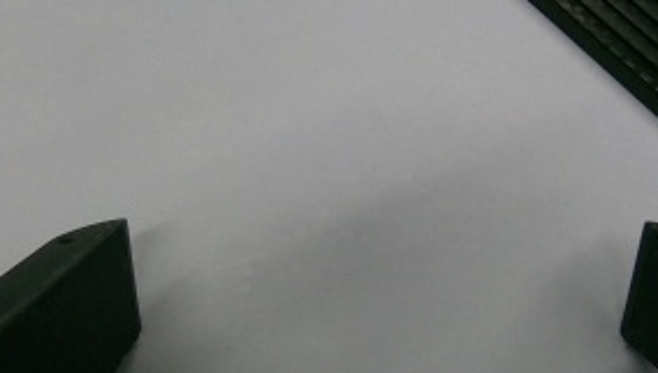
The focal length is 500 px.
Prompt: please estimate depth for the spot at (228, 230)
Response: around 4.2 inches

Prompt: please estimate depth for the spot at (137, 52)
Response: around 5.1 inches

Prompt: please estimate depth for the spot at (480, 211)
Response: around 4.2 inches

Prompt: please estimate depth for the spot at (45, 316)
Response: around 2.4 inches

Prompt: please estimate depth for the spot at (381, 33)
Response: around 5.2 inches

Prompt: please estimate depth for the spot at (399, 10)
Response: around 5.3 inches

